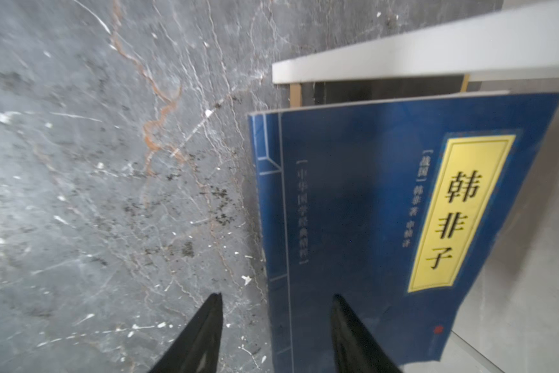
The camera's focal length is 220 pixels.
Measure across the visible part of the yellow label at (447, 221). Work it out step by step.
True size ≈ 8.9 cm
Opposite edges: (419, 290), (482, 136)
Size in the image = √((482 − 419)² + (290 − 136)²) = 166 px
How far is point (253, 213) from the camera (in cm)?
18.1
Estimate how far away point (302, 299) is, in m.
0.114
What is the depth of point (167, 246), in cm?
15.6
